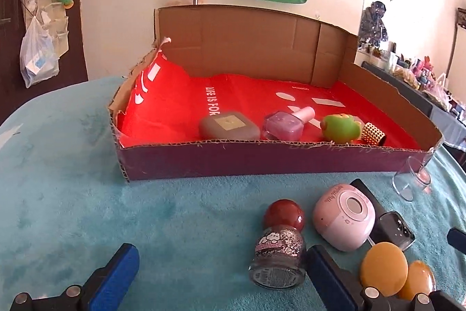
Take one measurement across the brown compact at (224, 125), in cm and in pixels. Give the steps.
True size ≈ 5.4 cm
Opposite edges: (199, 125), (257, 125)
Apparent size = 257 - 199 = 58 px
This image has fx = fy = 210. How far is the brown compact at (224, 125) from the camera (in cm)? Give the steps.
Depth = focal length * true size / apparent size = 210 * 5.4 / 58 = 19.6 cm
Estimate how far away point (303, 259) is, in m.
0.103
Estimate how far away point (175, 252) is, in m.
0.123
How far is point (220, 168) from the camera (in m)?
0.159
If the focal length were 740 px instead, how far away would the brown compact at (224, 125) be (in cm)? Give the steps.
Depth = focal length * true size / apparent size = 740 * 5.4 / 58 = 68.9 cm
